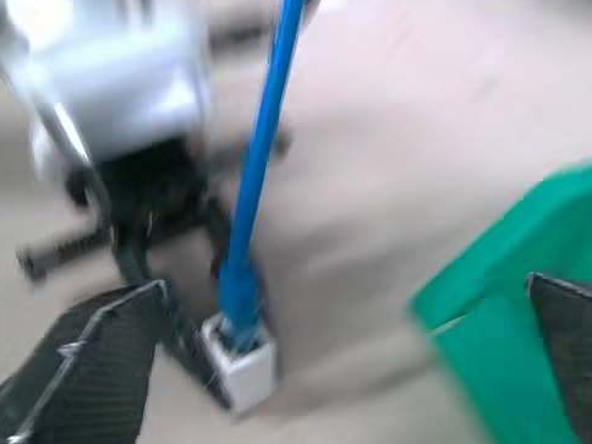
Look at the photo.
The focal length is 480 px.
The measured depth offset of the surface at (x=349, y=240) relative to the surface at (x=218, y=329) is 7.3 cm.
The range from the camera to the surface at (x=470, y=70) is 31.8 cm.
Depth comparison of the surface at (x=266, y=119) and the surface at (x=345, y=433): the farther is the surface at (x=345, y=433).
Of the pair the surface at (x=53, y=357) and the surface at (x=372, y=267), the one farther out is the surface at (x=372, y=267).
